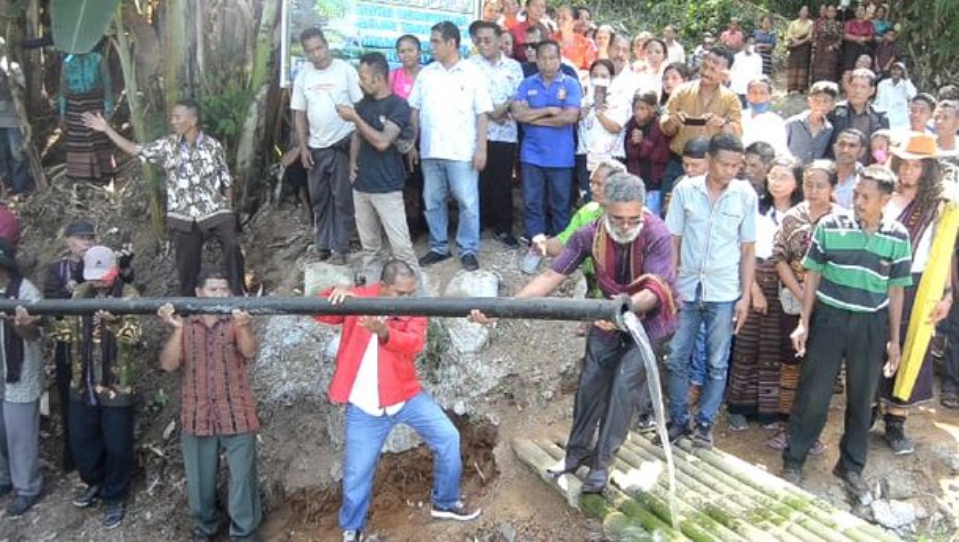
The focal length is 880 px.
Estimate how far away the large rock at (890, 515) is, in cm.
484.4
